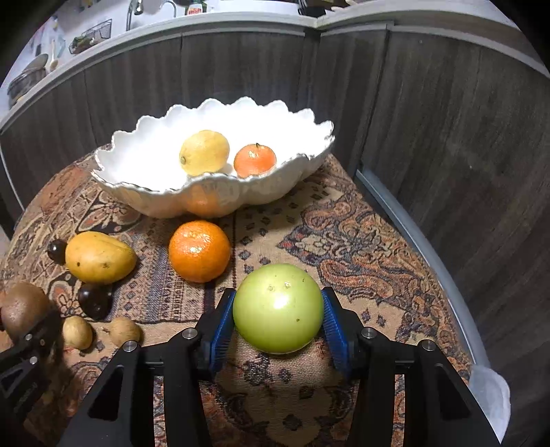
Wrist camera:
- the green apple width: 1.7 inches
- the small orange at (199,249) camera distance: 5.1 inches
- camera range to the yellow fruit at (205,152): 7.5 inches
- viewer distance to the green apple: 3.5 inches
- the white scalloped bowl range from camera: 8.8 inches
